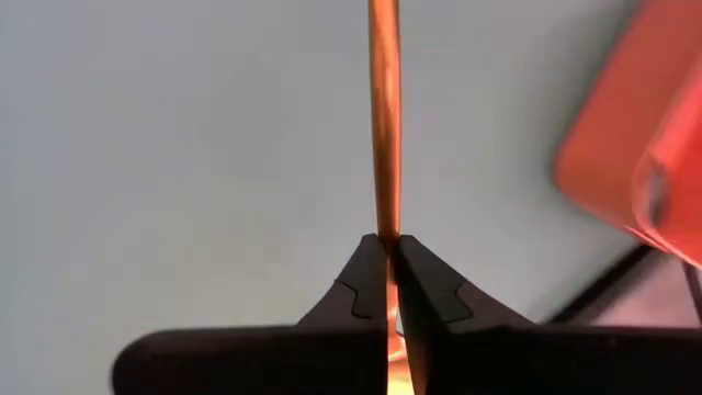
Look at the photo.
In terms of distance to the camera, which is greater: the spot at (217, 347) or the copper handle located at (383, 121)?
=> The copper handle located at (383, 121).
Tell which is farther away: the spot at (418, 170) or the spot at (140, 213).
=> The spot at (418, 170).
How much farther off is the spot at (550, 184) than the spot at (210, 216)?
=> 0.077 m.
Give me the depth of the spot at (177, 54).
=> 0.195 m.
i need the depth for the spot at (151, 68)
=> 0.192 m.
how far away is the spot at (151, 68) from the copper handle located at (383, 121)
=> 0.159 m.
